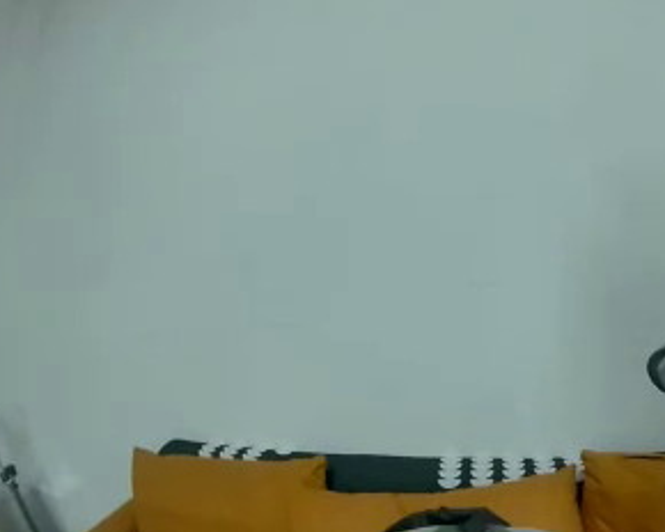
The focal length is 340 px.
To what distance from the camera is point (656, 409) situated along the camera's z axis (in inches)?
18.17

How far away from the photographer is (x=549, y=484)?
458 millimetres

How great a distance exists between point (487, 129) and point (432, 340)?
0.444m

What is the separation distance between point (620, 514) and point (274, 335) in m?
0.824

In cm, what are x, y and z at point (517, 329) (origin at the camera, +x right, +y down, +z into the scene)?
(35.4, 11.4, 60.7)

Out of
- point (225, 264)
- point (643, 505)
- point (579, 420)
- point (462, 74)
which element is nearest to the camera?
point (643, 505)

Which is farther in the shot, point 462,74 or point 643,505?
point 462,74

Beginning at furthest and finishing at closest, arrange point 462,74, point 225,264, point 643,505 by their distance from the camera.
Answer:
1. point 225,264
2. point 462,74
3. point 643,505

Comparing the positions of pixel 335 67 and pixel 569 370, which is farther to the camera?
pixel 335 67

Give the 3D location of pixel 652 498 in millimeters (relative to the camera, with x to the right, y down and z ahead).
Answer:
(538, 400, 337)

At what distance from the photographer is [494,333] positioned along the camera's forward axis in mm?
626

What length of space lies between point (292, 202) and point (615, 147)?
0.683 meters

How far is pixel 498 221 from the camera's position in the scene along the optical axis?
634mm

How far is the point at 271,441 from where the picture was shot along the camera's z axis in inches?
32.61

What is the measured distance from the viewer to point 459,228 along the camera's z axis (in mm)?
666

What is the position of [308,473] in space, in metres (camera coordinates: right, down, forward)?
(-0.070, 0.386, 0.615)

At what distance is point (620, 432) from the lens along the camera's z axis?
1.613 feet

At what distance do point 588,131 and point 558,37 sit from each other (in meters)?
0.226

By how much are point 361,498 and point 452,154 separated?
2.253 feet

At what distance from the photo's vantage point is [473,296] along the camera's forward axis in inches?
25.51

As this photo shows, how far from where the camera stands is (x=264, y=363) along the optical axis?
0.835 metres

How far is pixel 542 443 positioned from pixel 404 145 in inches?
27.35
